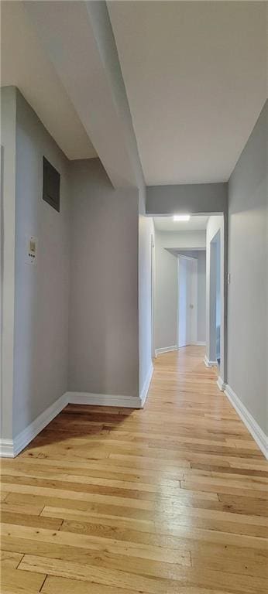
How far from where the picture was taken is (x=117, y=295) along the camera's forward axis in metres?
2.74

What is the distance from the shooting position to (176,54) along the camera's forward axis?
5.11 ft

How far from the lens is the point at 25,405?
199 centimetres

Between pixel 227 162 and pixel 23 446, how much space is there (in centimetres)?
320

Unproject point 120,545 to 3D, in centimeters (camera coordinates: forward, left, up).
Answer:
(118, 6, -112)

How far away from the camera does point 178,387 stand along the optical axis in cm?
332

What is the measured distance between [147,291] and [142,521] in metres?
2.57

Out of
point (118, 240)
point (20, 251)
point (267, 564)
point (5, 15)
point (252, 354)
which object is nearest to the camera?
point (267, 564)

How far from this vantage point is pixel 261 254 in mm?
2043

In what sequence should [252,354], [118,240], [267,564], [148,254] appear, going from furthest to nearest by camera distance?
[148,254]
[118,240]
[252,354]
[267,564]

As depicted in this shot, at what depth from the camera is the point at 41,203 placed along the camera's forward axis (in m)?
2.20

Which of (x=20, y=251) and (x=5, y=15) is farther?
(x=20, y=251)

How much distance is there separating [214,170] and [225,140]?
1.74 feet

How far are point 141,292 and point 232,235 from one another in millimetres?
1219

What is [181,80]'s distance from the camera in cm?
174

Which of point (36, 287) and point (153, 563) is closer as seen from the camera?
point (153, 563)

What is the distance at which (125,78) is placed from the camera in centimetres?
173

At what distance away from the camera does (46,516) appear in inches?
52.9

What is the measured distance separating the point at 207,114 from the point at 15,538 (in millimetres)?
2923

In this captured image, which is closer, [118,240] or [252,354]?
[252,354]

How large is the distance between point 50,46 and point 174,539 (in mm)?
2391

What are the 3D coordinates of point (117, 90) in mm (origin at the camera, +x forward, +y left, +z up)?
(1639, 104, 1285)

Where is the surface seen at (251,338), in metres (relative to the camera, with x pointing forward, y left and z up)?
(2.28, -1.02, -0.36)
